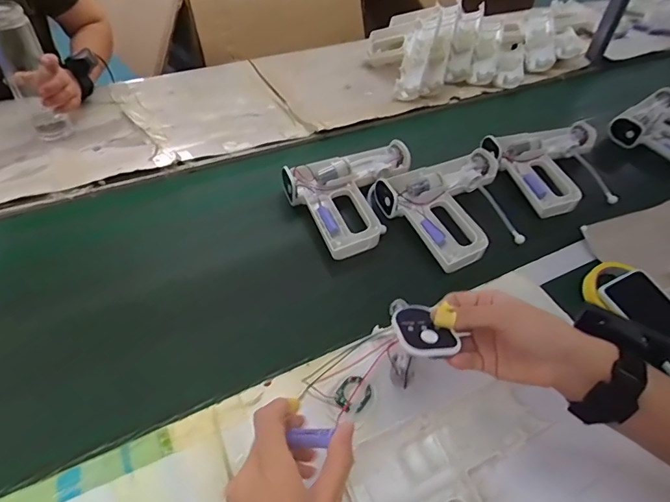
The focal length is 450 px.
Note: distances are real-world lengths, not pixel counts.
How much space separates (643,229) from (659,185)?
168 millimetres

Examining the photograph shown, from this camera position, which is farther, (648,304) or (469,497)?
(648,304)

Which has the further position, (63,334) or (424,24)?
(424,24)

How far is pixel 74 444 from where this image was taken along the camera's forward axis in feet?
2.086

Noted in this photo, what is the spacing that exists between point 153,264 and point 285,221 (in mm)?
223

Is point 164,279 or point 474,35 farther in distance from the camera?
point 474,35

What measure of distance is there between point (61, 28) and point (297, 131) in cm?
56.9

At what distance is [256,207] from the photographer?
0.707 meters

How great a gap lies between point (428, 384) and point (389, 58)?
827 millimetres

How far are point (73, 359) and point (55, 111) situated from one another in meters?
0.426

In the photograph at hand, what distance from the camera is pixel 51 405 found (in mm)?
639

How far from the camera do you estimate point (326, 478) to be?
30.6 cm

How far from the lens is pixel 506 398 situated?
1.511ft

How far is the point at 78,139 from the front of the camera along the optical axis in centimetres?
80.7

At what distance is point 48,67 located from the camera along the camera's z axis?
0.736 m

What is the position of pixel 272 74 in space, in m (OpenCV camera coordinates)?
(-0.142, -0.401, 1.016)

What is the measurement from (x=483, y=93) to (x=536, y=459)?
2.632 ft

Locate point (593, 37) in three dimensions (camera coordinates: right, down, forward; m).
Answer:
(0.699, -0.576, 1.210)

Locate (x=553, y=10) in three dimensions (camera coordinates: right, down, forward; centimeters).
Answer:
(59.7, -65.8, 122.5)

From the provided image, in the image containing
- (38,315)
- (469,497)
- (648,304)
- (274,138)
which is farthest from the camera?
(274,138)

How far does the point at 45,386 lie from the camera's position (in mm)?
644

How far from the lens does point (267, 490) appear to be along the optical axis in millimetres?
289

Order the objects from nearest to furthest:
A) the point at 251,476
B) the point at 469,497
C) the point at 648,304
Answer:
the point at 251,476 < the point at 469,497 < the point at 648,304
